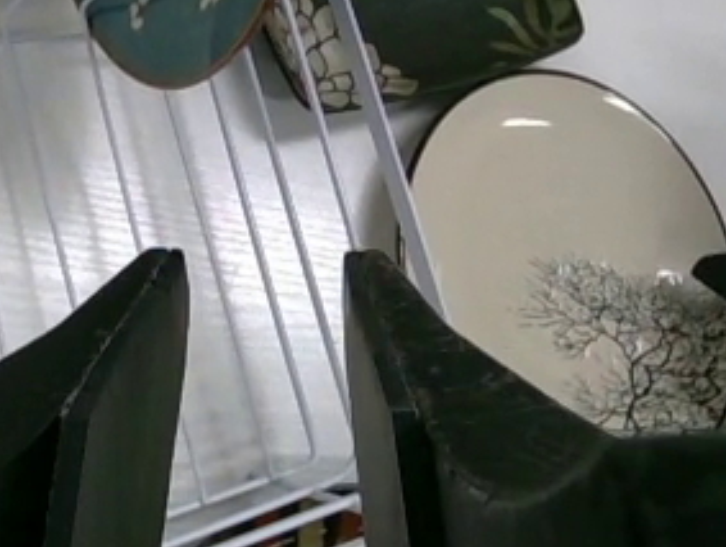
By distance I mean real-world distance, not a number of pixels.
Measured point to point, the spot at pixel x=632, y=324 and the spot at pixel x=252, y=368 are two hundred thirteen millimetres apart.
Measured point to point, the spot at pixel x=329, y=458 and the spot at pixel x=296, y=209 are one hundred nine millimetres apart.
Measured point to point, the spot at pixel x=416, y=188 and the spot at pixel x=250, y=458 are one hundred forty-nine millimetres apart.
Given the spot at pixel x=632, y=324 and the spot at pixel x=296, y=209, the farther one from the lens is the spot at pixel x=632, y=324.
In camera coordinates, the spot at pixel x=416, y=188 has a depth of four hundred eighty millimetres.
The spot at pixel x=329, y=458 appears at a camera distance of four hundred thirty-six millimetres.
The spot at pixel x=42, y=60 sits four hundred seven millimetres from the camera.
